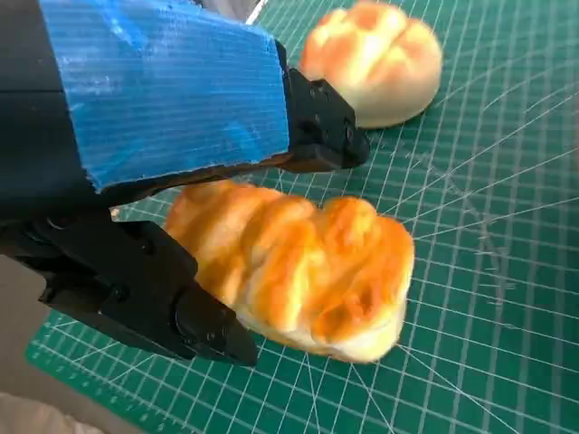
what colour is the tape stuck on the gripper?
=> blue
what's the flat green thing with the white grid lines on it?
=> it's a cutting mat.
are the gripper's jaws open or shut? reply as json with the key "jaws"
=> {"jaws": "open"}
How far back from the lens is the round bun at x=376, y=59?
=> 6.9 inches
